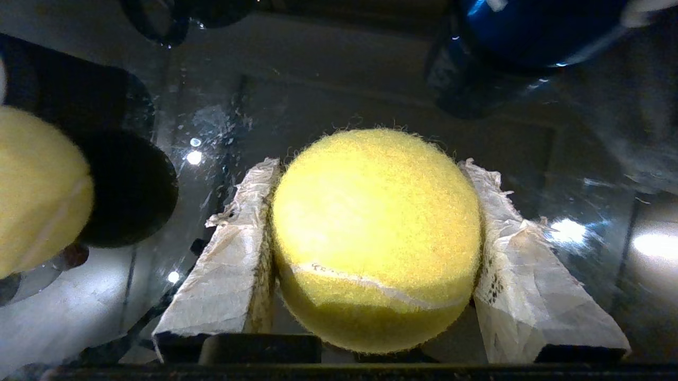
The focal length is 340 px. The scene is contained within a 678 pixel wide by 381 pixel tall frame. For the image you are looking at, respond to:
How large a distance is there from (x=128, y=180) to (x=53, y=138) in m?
0.045

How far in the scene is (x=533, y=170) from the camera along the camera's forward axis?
5.81 inches

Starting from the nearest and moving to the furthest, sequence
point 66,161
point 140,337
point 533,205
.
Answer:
point 66,161
point 533,205
point 140,337

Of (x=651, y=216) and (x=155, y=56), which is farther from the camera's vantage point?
(x=155, y=56)

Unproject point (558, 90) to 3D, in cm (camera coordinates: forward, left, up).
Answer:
(14.6, -9.5, 4.4)

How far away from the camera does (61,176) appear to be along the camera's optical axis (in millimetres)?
125

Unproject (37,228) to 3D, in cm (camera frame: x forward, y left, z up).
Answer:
(12.0, 10.7, -1.3)

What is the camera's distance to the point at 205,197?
16.5 cm

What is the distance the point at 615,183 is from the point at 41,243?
0.228 metres

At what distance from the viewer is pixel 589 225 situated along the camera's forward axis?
5.68 inches

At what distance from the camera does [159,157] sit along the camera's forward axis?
0.169 metres

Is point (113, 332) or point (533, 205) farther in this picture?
point (113, 332)

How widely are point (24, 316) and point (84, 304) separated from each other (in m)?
0.034

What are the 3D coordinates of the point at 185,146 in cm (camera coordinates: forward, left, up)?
(16.7, 7.6, 2.3)

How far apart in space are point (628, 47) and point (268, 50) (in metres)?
0.159

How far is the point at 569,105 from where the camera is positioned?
146 millimetres

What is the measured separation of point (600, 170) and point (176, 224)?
7.65 inches

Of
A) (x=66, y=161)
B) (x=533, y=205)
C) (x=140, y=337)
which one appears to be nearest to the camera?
(x=66, y=161)

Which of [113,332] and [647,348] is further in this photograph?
[113,332]

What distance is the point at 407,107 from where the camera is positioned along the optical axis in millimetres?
155

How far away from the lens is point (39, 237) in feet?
0.401

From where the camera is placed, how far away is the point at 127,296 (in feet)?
0.552

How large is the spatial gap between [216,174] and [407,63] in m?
0.104
